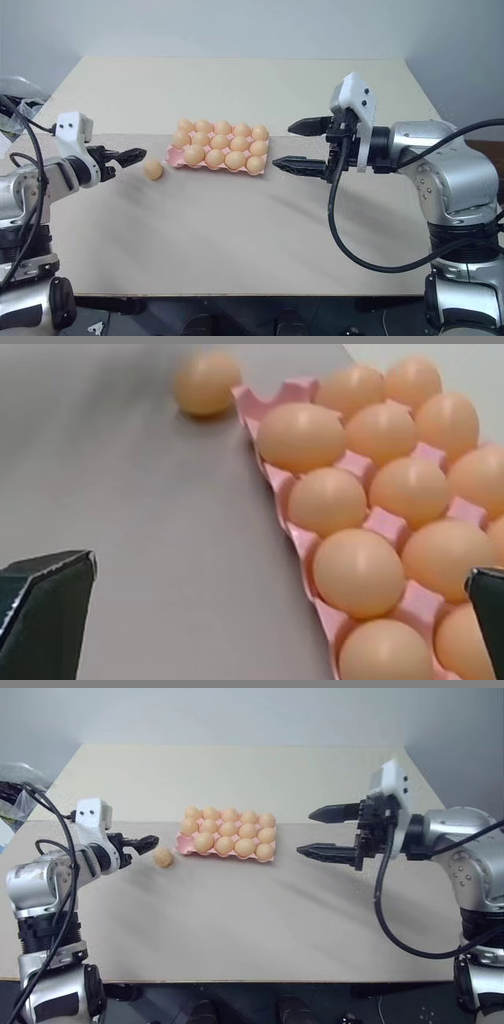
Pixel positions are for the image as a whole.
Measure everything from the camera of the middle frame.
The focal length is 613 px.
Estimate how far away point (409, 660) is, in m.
0.240
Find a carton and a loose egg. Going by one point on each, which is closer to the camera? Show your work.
Carton: pixel (384, 526), depth ~ 29.8 cm
Loose egg: pixel (205, 381), depth ~ 38.2 cm
Depths: 29.8 < 38.2
Closer: carton
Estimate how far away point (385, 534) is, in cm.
29.4
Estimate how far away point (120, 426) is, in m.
0.386
